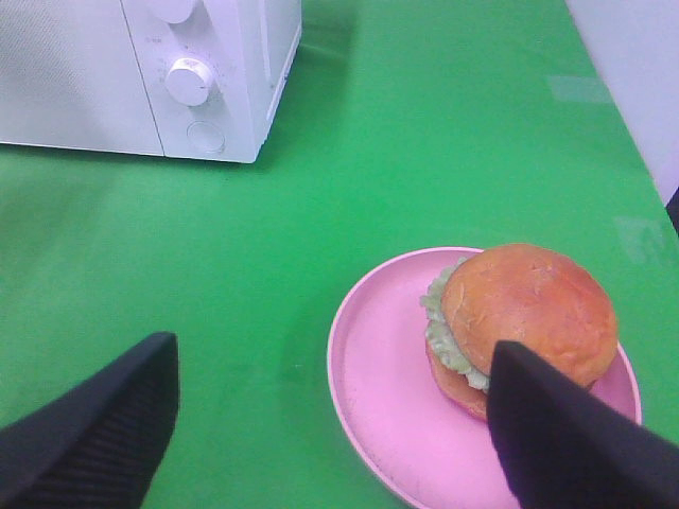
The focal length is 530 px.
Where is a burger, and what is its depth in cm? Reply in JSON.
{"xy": [525, 312], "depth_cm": 31.3}
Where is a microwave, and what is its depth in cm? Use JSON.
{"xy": [139, 74], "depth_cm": 45.5}
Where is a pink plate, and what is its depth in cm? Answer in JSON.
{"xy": [371, 371], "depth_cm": 38.1}
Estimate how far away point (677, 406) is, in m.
0.368
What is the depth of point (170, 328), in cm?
41.0
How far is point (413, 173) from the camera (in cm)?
53.3
